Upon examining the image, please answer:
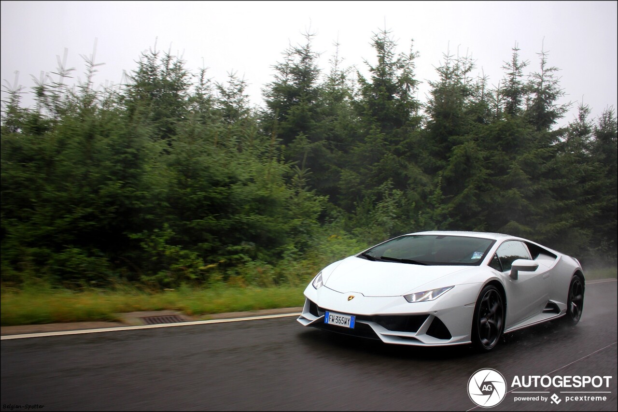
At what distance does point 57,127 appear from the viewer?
9.23 metres

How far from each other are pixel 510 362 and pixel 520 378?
0.43 m

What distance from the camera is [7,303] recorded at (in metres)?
5.65

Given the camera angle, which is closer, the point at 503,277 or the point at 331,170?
the point at 503,277

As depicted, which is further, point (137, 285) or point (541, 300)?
point (137, 285)

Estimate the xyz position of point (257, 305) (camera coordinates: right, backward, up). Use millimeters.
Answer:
(-793, -7219, -1542)

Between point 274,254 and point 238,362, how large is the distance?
7491 mm

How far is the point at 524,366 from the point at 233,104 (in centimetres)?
1599

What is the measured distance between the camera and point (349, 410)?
343cm

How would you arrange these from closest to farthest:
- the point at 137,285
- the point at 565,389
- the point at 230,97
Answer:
the point at 565,389
the point at 137,285
the point at 230,97

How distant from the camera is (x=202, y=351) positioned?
464cm

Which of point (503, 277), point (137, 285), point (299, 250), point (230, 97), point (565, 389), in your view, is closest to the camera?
point (565, 389)

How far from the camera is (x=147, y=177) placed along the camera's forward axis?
31.3ft

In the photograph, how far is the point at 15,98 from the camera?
9.60 meters

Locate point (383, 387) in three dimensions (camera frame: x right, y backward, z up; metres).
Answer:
(0.62, -3.91, -1.52)

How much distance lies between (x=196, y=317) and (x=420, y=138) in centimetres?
1691

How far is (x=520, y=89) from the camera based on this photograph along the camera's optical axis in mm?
24609

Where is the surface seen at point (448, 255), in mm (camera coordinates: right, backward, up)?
(1740, -5824, -613)

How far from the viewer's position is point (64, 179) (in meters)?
8.78

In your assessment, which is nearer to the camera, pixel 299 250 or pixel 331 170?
pixel 299 250

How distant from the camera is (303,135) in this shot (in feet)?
66.7

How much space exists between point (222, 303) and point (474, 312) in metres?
3.74

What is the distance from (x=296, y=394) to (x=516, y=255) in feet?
13.0
